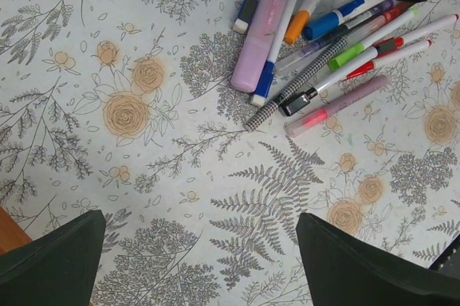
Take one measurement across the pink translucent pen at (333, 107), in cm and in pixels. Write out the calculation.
Physical size ≈ 11.8 cm
Edges: (286, 133), (388, 78)
Size in pixels = √((388 − 286)² + (133 − 78)²) = 116 px
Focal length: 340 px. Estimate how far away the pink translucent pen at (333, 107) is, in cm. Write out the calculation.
Distance from the camera = focal length × physical size / size in pixels = 340 × 11.8 / 116 = 34.6 cm
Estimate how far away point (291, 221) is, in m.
0.338
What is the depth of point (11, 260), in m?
0.091
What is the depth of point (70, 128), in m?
0.295
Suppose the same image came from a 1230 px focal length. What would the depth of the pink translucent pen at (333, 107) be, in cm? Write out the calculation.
Distance from the camera = focal length × physical size / size in pixels = 1230 × 11.8 / 116 = 125.1 cm
